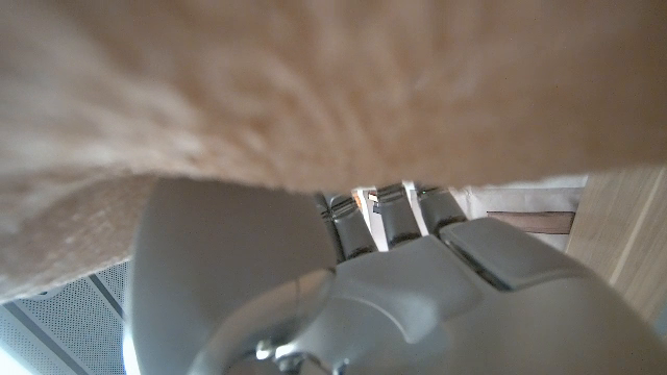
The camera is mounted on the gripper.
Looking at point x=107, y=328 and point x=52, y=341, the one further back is point x=107, y=328.
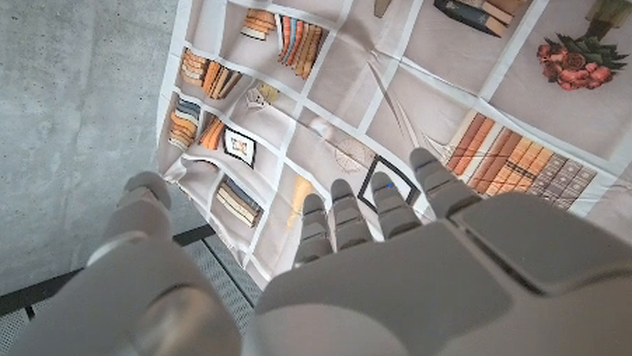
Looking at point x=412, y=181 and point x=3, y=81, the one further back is point x=3, y=81.
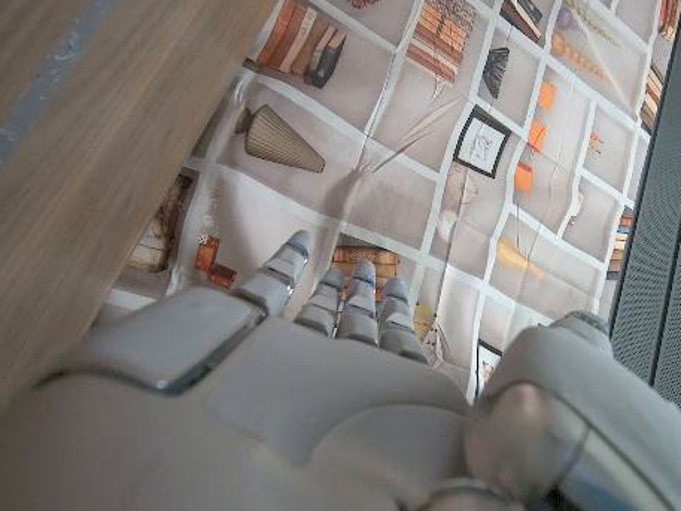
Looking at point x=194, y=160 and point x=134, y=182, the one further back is point x=194, y=160.
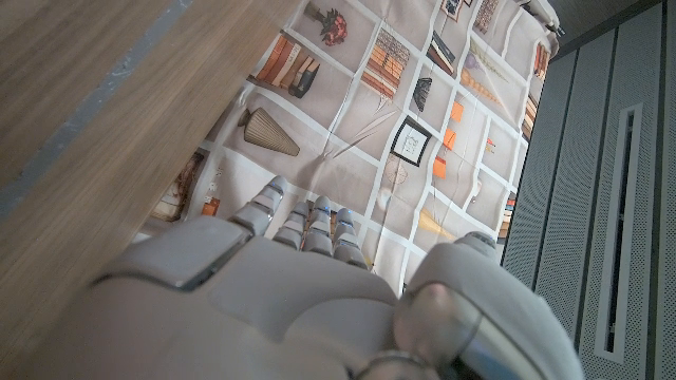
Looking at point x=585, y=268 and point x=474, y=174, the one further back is point x=585, y=268.
